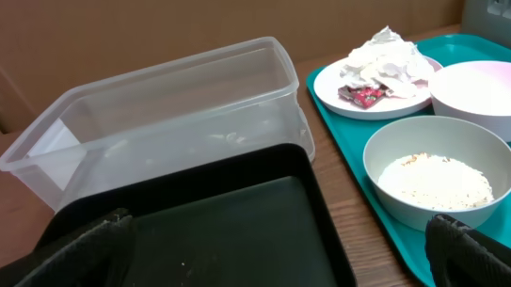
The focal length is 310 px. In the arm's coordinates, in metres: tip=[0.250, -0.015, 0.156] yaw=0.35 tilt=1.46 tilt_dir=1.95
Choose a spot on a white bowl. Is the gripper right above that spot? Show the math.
White bowl: pixel (500, 94)
Where the gripper would land: below the image
Offset right in the image ~ 0.235 m
Offset up in the image ~ 0.257 m
Image right, in the arm's axes = (cos(yaw), sin(yaw)) = (cos(0.35), sin(0.35)) = (0.939, 0.343)
Image up, in the arm's axes = (-sin(yaw), cos(yaw)) = (-0.343, 0.939)
Move = offset right * image right + offset up * image up = 0.235 * (0.939, 0.343) + 0.257 * (-0.343, 0.939) = (0.133, 0.322) m
New position = tip + move = (0.250, -0.015) + (0.133, 0.322) = (0.383, 0.307) m
Distance to move = sqrt(0.133**2 + 0.322**2) = 0.348 m
Lined up (within 0.02 m)? 0.348 >= 0.02, so no
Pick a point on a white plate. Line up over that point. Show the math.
White plate: pixel (392, 107)
Where the gripper would land: below the image
Offset right in the image ~ 0.121 m
Offset up in the image ~ 0.293 m
Image right, in the arm's axes = (cos(yaw), sin(yaw)) = (cos(0.35), sin(0.35)) = (0.939, 0.343)
Image up, in the arm's axes = (-sin(yaw), cos(yaw)) = (-0.343, 0.939)
Move = offset right * image right + offset up * image up = 0.121 * (0.939, 0.343) + 0.293 * (-0.343, 0.939) = (0.013, 0.317) m
New position = tip + move = (0.250, -0.015) + (0.013, 0.317) = (0.263, 0.302) m
Distance to move = sqrt(0.013**2 + 0.317**2) = 0.317 m
Already lined up (within 0.02 m)? 0.317 >= 0.02, so no
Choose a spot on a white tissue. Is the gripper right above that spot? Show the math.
White tissue: pixel (387, 62)
Where the gripper would land: below the image
Offset right in the image ~ 0.126 m
Offset up in the image ~ 0.339 m
Image right, in the arm's axes = (cos(yaw), sin(yaw)) = (cos(0.35), sin(0.35)) = (0.939, 0.343)
Image up, in the arm's axes = (-sin(yaw), cos(yaw)) = (-0.343, 0.939)
Move = offset right * image right + offset up * image up = 0.126 * (0.939, 0.343) + 0.339 * (-0.343, 0.939) = (0.002, 0.362) m
New position = tip + move = (0.250, -0.015) + (0.002, 0.362) = (0.252, 0.347) m
Distance to move = sqrt(0.002**2 + 0.362**2) = 0.362 m
Lined up (within 0.02 m)? 0.362 >= 0.02, so no
